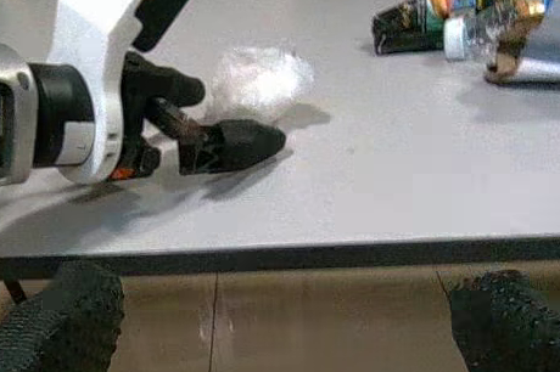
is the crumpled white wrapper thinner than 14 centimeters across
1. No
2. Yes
2

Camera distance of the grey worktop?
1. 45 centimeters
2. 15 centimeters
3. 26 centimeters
3

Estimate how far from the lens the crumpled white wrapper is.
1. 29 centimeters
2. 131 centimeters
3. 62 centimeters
1

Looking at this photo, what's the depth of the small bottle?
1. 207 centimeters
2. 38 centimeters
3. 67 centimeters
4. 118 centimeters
2

